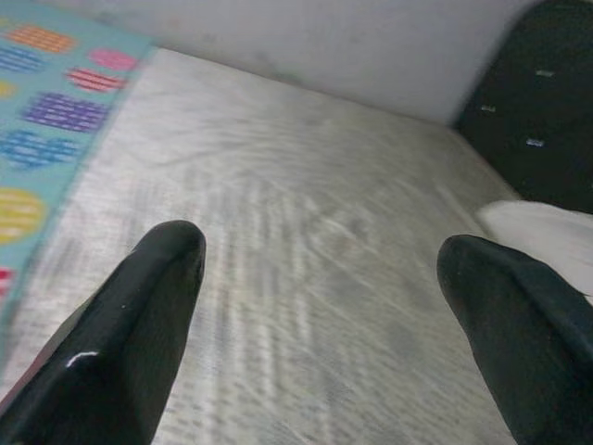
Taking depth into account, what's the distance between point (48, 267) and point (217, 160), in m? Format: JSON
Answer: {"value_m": 0.416}
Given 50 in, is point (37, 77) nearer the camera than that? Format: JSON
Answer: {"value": true}
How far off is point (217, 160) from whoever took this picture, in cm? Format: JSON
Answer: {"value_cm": 83.9}
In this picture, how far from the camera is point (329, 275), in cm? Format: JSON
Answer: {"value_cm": 67.3}
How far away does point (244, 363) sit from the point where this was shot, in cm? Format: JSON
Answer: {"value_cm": 49.4}
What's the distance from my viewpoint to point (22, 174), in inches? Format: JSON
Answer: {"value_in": 24.3}
